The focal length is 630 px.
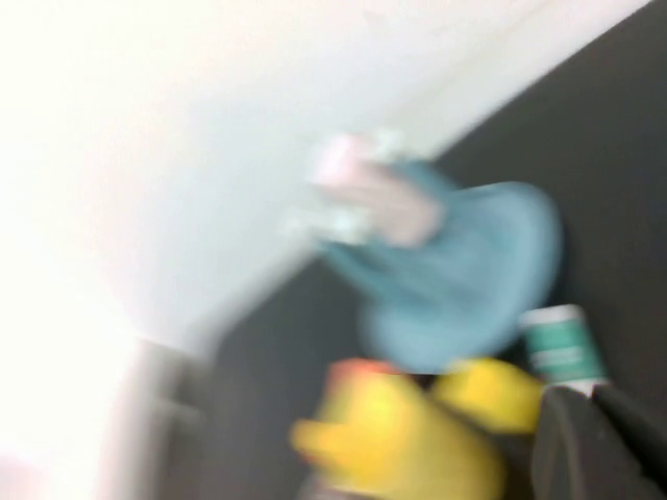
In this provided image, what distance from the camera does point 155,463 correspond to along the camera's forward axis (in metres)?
0.765

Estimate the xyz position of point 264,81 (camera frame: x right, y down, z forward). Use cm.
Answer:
(-5.5, -16.0, 57.2)

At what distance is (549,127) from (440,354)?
203 millimetres

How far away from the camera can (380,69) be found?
56.1cm

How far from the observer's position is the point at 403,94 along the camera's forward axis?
0.577 m

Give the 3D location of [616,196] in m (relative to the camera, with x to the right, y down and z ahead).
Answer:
(0.190, -0.040, 0.415)

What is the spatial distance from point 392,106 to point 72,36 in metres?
0.290

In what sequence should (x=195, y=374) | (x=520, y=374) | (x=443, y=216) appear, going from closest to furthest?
1. (x=520, y=374)
2. (x=443, y=216)
3. (x=195, y=374)

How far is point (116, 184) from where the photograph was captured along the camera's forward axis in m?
0.666

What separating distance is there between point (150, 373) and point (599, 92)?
62.1 centimetres

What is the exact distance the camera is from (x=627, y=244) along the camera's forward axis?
0.388m

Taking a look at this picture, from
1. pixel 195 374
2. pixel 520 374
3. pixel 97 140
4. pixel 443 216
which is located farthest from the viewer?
pixel 195 374

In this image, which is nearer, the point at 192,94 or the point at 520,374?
the point at 520,374

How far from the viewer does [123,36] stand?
0.552m

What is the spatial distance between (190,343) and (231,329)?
0.107 meters

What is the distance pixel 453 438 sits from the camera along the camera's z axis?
0.364m

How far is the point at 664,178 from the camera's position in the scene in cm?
39.3

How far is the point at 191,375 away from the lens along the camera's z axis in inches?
33.74

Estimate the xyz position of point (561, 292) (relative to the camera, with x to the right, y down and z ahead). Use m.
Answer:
(0.152, 0.022, 0.408)

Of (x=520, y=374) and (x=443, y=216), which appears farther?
(x=443, y=216)

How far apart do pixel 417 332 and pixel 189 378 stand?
457mm

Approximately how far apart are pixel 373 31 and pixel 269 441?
0.379m

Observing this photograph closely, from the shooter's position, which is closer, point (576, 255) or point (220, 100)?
point (576, 255)
